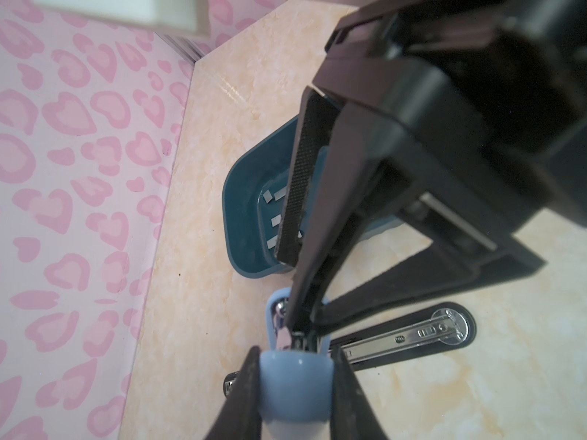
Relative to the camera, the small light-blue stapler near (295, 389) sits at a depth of 71 millimetres.
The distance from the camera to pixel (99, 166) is 484 millimetres.
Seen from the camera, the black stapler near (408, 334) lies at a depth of 217 millimetres.
